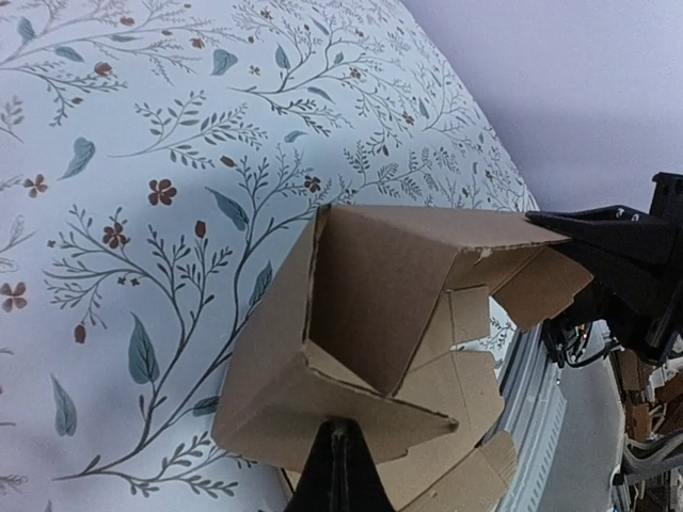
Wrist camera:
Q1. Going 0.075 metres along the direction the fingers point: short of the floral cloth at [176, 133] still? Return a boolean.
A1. true

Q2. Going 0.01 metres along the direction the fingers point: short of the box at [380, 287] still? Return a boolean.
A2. true

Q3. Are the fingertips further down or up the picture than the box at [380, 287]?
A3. The fingertips are further down in the picture.

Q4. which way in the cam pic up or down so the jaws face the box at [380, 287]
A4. To aim directly at the box at [380, 287], the end effector must shift, in its own camera frame, up.

